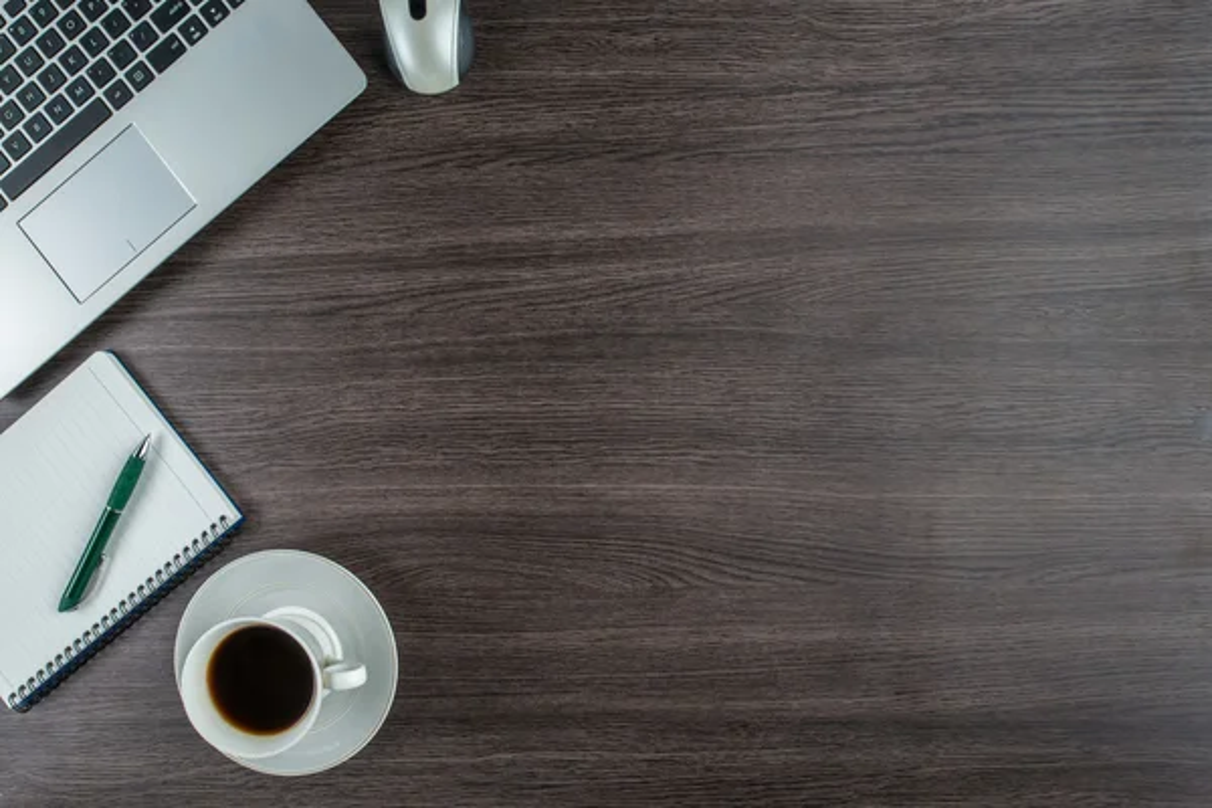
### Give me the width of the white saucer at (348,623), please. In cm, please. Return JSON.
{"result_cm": 15}

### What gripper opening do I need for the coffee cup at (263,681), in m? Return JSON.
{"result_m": 0.09}

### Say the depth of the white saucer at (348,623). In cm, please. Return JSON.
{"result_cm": 126}

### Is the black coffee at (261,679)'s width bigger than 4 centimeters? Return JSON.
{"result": true}

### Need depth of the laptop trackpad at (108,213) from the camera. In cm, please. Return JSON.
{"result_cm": 123}

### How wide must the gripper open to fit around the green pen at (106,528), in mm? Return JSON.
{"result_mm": 11}

